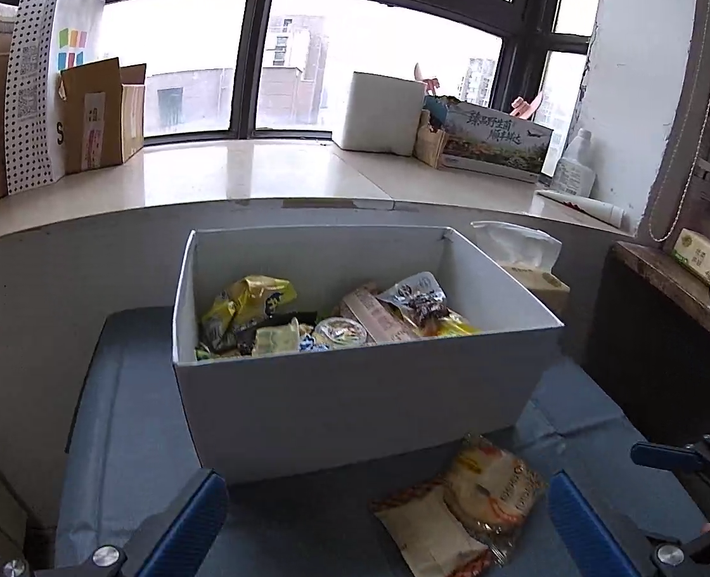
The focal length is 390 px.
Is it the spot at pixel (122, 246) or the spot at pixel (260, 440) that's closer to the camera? spot at pixel (260, 440)
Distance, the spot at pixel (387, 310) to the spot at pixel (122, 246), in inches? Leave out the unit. 12.7
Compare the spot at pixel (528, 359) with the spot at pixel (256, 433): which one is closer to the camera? spot at pixel (256, 433)
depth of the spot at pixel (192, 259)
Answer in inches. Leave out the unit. 13.9
